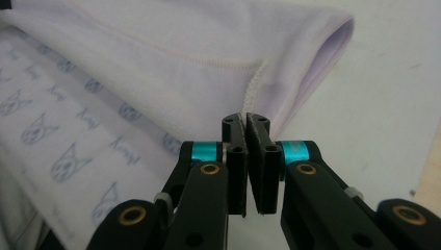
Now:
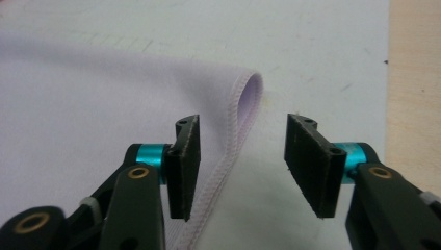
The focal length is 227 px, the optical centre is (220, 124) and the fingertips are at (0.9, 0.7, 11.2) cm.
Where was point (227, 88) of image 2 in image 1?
[304, 39]
